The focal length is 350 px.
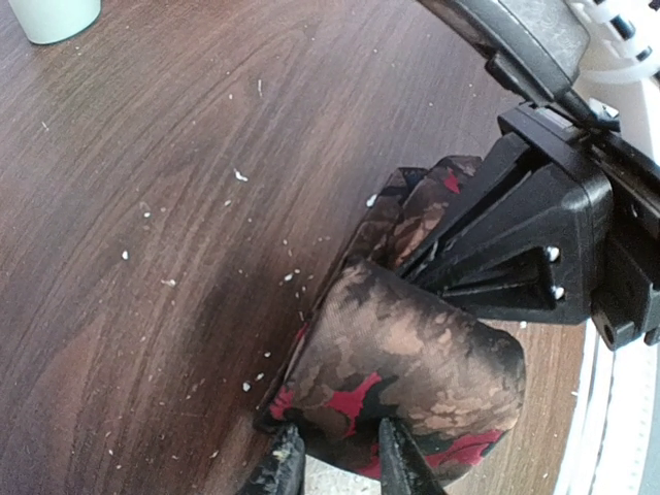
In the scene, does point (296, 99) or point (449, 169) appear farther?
point (296, 99)

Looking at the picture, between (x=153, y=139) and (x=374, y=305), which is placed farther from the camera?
(x=153, y=139)

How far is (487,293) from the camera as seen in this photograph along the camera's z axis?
12.6 centimetres

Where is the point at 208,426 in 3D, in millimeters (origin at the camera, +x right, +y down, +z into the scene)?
(-53, 69, 123)

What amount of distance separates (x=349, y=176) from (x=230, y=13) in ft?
0.525

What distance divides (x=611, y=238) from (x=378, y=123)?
15.2 centimetres

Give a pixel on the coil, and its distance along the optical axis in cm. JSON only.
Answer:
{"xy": [413, 356], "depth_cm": 8.5}

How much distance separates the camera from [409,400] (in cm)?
8.5

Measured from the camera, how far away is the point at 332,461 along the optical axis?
90 mm

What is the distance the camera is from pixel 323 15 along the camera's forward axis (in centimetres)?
22.7

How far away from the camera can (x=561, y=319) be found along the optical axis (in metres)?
0.112

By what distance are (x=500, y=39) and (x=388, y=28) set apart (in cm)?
23.0

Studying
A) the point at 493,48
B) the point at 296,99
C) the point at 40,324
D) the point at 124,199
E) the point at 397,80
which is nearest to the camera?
the point at 493,48

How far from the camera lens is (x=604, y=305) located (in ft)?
0.319

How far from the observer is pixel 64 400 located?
10.6 centimetres

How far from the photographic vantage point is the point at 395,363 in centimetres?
8.5

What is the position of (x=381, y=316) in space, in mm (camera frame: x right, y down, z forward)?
(10, 15, 87)

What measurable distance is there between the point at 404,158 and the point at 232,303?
0.128 m
